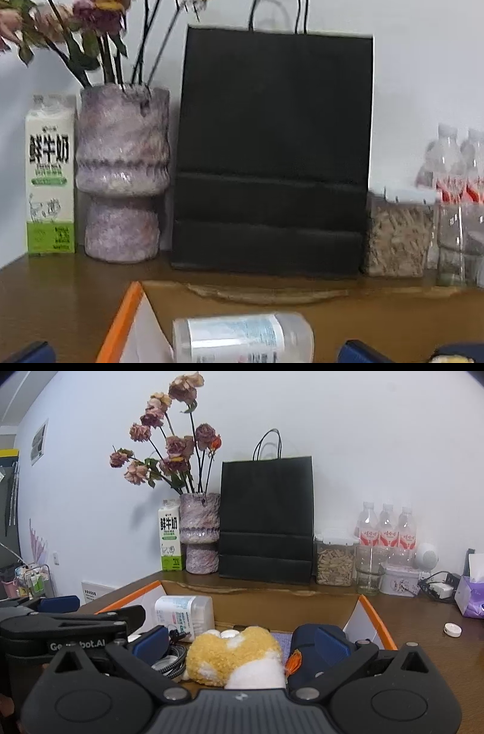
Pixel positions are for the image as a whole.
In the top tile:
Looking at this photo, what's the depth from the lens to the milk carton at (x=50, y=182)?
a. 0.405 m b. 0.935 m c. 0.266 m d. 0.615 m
d.
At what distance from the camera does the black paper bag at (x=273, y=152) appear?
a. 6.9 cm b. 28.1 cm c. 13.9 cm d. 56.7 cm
d.
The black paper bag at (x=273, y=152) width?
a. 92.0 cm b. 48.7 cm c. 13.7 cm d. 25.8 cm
d.
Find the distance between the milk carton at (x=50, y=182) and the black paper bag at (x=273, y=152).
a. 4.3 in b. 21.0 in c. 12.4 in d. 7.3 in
c.
